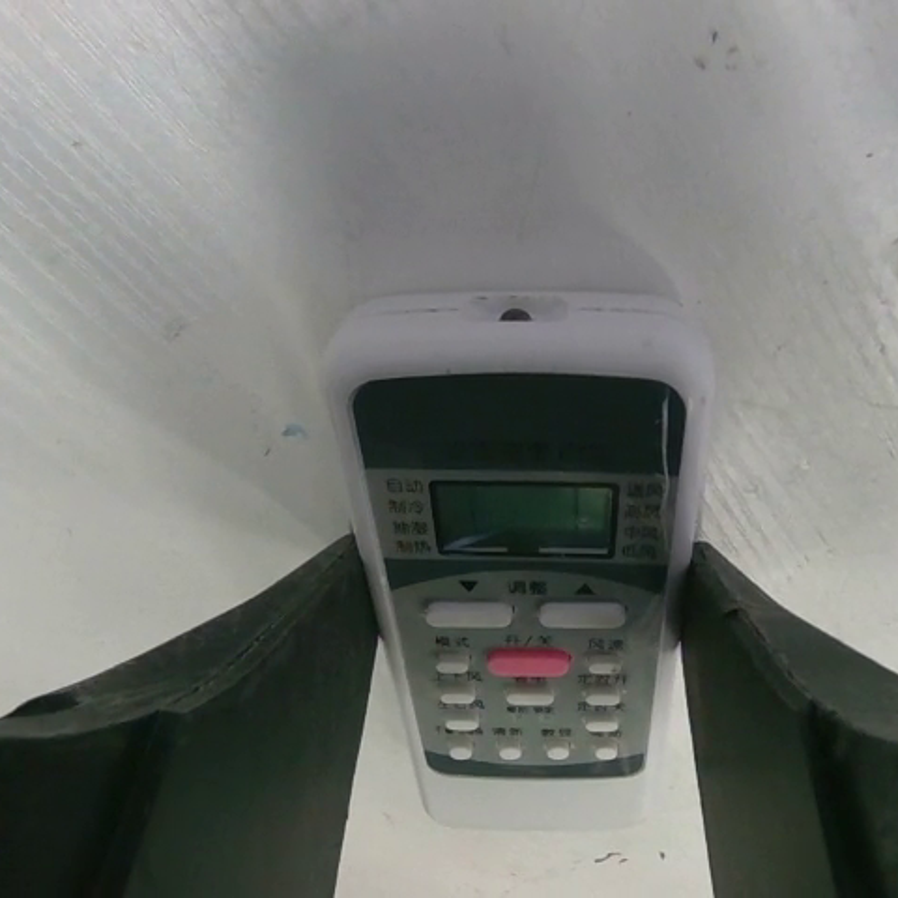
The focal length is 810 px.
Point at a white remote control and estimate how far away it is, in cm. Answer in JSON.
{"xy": [521, 401], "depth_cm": 10.7}
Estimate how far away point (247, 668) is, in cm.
8.5
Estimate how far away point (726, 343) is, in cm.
12.2
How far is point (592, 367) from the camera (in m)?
0.104
